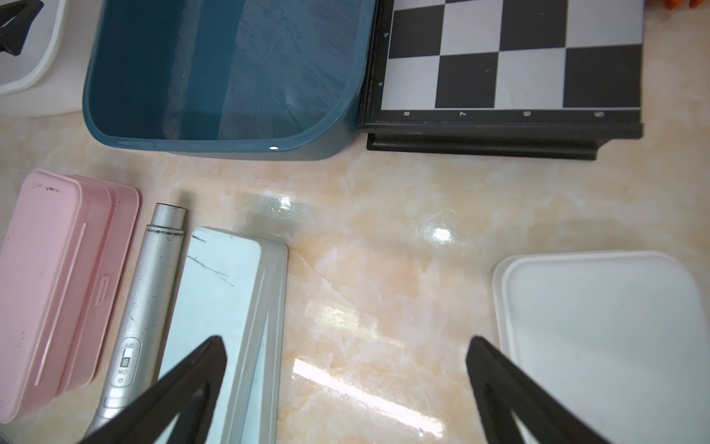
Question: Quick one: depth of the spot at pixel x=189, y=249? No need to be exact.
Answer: 7 in

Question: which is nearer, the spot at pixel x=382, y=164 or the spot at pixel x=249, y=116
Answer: The spot at pixel x=382, y=164

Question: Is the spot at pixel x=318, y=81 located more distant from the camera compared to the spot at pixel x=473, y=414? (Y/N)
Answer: Y

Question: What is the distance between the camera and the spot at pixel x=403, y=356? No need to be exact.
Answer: 7 in

